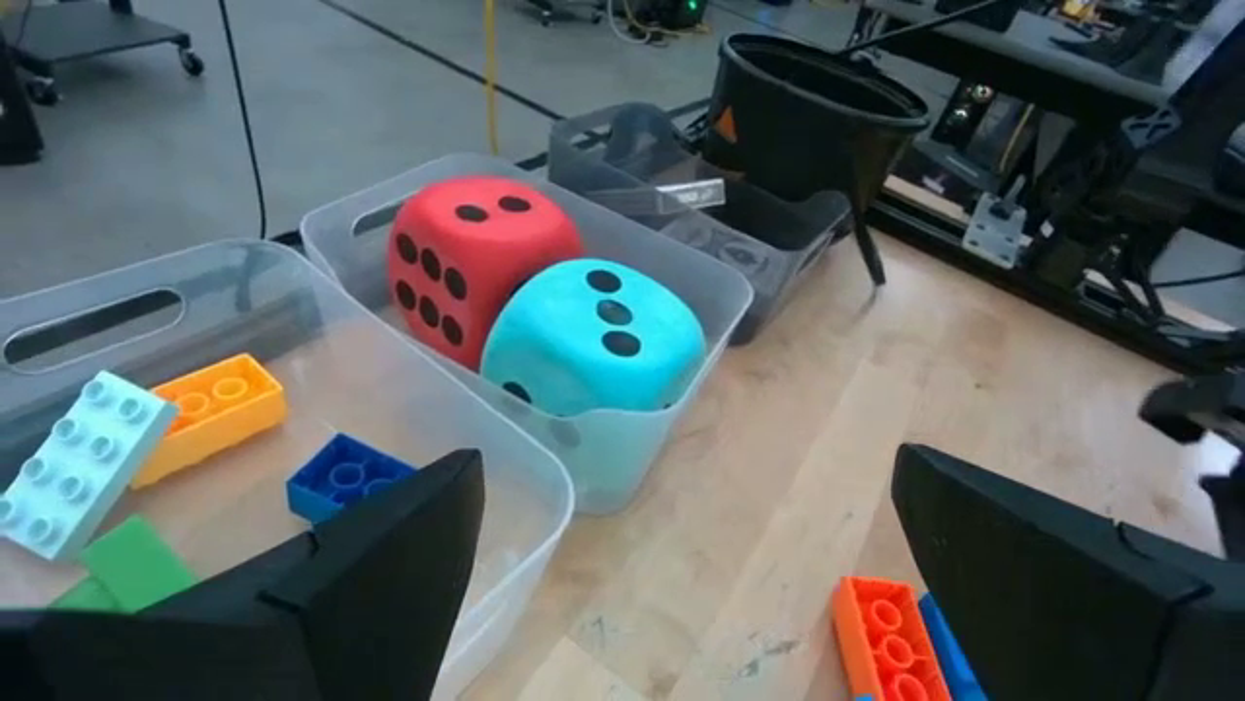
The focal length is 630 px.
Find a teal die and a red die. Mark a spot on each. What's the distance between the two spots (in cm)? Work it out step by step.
Teal die: at (594, 347), depth: about 26.3 cm
Red die: at (481, 232), depth: about 30.5 cm
Offset in the image plane: about 8.0 cm
Depth offset = 30.5 - 26.3 = 4.2 cm
Distance = sqrt(offset in the image plane^2 + depth offset^2) = sqrt(8.0^2 + 4.2^2) = 9.0 cm
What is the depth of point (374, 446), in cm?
29.4
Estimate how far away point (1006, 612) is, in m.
0.08
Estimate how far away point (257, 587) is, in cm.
6.1
